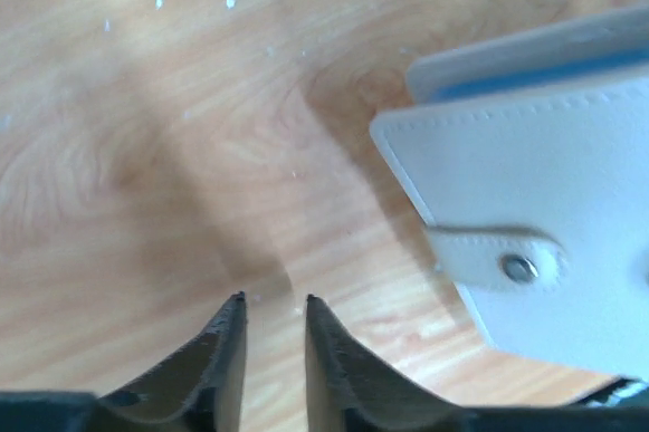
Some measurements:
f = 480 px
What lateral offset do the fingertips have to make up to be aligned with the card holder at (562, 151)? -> Something like 2.3 in right.
